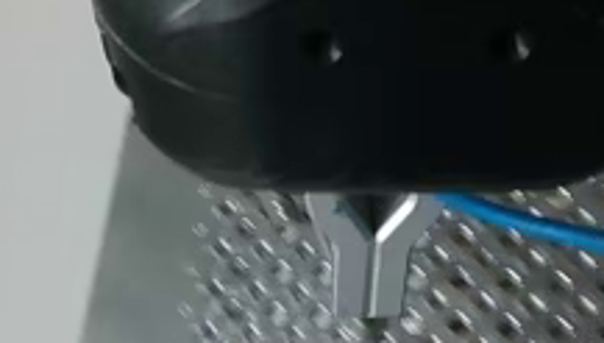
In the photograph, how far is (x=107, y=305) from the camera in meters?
0.392

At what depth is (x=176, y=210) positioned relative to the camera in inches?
16.05

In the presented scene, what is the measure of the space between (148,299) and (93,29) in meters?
0.175

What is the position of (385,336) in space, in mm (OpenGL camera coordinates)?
(36, -70, -357)

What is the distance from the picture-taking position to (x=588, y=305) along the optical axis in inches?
13.58

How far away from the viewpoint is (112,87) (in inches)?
18.12

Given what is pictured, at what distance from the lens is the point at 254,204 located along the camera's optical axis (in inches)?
15.68

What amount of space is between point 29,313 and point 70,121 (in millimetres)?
108

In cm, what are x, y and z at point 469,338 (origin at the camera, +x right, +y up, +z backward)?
(7.0, -7.0, -34.8)

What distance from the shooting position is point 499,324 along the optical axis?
34.9 cm

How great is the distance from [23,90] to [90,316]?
0.151 metres

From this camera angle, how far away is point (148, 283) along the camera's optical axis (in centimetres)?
39.3

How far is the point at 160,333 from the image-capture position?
379 mm

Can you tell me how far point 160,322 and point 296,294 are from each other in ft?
0.211

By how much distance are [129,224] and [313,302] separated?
103mm

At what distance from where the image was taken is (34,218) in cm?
43.3

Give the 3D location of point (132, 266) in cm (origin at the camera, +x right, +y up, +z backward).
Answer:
(-8.1, -4.5, -39.9)

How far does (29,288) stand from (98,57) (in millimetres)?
136

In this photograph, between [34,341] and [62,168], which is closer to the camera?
[34,341]
